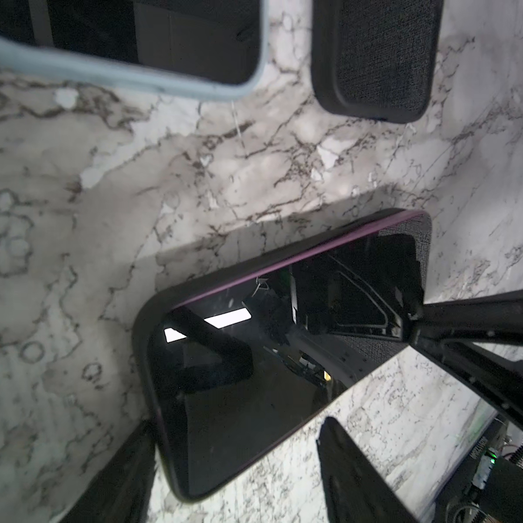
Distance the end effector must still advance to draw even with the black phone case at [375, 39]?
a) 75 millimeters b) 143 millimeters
a
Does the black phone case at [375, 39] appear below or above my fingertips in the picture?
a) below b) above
b
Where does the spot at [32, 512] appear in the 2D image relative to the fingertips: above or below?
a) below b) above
a
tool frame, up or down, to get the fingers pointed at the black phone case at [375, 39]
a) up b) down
a
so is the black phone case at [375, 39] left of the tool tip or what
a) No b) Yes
a
